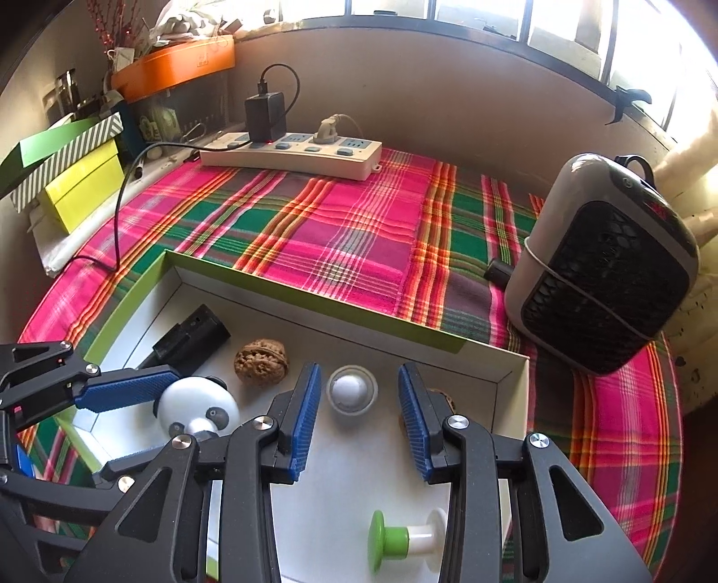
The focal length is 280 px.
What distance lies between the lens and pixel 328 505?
0.108 m

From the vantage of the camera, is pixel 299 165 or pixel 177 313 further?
pixel 299 165

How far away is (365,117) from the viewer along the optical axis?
390mm

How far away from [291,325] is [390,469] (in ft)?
0.336

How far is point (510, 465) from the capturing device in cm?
6.2

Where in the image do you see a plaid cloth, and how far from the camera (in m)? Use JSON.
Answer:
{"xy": [350, 233], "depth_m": 0.229}

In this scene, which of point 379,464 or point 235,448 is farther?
point 379,464

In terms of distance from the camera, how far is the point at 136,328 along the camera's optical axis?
14.7 cm

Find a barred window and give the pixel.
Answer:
[493, 17]

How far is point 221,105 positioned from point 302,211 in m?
0.428

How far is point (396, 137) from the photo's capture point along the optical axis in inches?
15.62

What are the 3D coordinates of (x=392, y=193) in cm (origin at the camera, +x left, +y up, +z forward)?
(-3.8, 11.4, 27.8)

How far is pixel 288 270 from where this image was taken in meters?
0.200

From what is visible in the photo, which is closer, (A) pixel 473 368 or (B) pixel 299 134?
(A) pixel 473 368

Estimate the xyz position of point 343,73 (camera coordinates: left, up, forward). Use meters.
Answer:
(0.023, 0.377, 0.343)

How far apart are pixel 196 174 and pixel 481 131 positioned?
424 millimetres

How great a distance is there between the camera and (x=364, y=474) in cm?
11.9

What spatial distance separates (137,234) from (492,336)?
13.93 inches

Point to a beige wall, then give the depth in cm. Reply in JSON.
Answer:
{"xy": [448, 103], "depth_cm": 32.4}

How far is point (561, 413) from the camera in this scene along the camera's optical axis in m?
0.136
